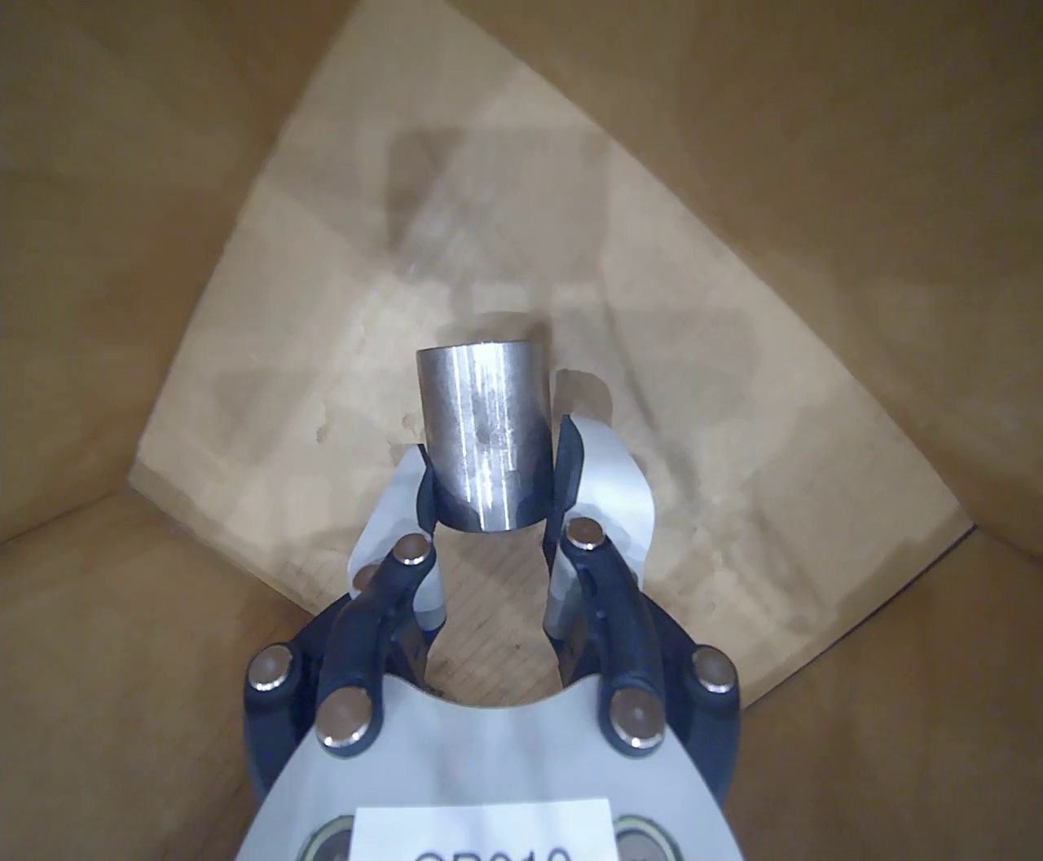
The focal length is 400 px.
**Question:** I'd like the real length of the metal cylinder @ <485, 431>, please. Use cm. Leave out the unit.
**Answer:** 4.9

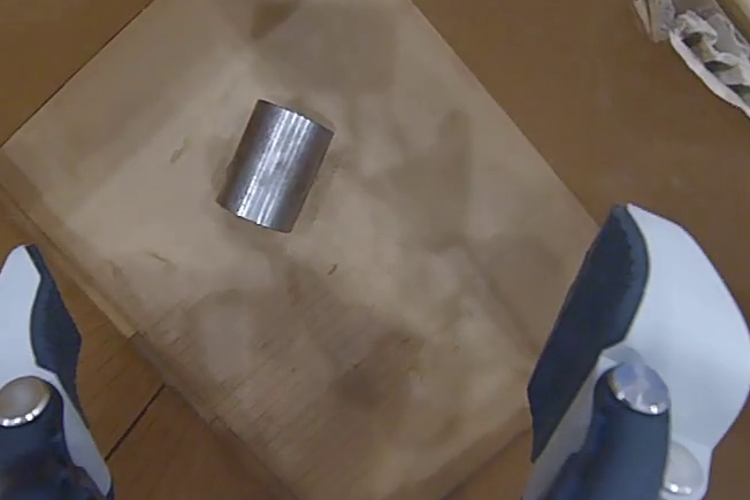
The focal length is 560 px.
**Question:** I'd like the real length of the small grey metal cylinder @ <275, 162>, please. Use cm. Leave out the unit.
**Answer:** 5.3

